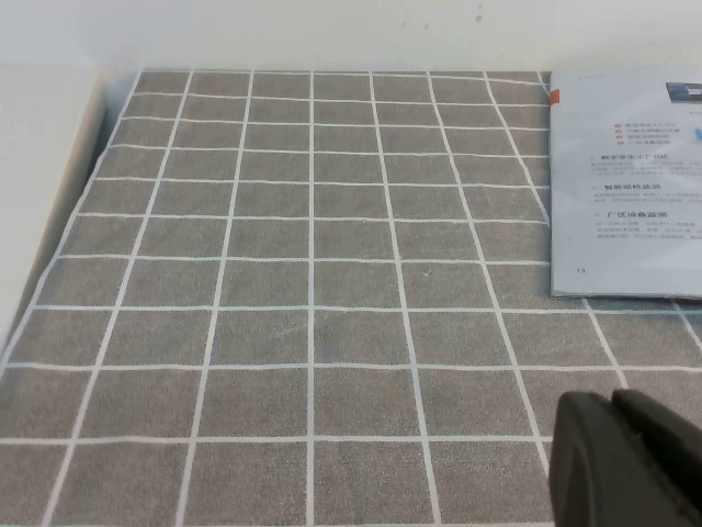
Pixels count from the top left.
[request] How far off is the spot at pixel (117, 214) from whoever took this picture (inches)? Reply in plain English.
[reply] The camera is 16.0 inches from the spot at pixel (117, 214).
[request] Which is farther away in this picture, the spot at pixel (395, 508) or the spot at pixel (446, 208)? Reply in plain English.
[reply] Probably the spot at pixel (446, 208).
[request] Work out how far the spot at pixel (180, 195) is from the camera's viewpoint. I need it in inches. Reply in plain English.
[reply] About 16.7 inches from the camera.
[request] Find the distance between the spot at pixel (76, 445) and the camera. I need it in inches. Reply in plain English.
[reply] Its depth is about 11.1 inches.
